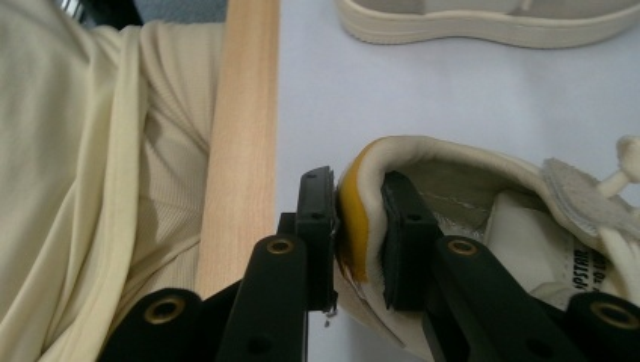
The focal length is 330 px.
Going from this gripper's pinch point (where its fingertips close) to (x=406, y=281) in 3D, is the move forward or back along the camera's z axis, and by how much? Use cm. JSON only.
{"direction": "back", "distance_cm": 4.1}

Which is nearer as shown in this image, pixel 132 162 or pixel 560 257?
pixel 560 257

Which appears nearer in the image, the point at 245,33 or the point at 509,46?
the point at 509,46

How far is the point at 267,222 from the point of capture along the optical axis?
172 millimetres

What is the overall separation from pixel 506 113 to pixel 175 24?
0.260 meters

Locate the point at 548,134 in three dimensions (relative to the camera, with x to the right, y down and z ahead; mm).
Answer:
(111, -22, 157)

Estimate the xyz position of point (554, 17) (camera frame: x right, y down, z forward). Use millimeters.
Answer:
(112, -78, 155)

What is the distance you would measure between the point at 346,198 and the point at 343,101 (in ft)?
0.334

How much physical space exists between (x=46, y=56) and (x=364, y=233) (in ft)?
0.816

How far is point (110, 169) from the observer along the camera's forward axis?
0.207 meters

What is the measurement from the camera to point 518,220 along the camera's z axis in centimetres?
8.1

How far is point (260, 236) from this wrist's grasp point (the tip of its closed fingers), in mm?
72

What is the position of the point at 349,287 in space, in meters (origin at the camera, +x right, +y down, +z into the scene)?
(0.008, 0.029, 0.088)

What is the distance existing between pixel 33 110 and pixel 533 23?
0.914ft

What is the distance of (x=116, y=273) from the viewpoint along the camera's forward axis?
0.643 feet

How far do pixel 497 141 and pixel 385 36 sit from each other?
0.079 metres

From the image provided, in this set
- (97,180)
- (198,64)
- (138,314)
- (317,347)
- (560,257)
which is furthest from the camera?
(198,64)

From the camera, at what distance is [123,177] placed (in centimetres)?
20.7

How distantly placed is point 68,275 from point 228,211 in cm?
10.7

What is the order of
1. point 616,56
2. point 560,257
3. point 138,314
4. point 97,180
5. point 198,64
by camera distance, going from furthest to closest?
point 198,64
point 97,180
point 616,56
point 560,257
point 138,314

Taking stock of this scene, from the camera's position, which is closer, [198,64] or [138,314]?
[138,314]

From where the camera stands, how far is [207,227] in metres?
0.174

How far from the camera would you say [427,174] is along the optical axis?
94mm

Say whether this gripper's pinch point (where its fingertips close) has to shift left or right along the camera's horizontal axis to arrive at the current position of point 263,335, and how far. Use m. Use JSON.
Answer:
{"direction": "left", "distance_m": 0.017}

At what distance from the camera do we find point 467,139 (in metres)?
0.159

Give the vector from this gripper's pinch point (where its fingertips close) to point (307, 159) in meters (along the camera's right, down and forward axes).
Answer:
(-0.015, -0.017, 0.049)

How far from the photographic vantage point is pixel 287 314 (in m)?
0.051
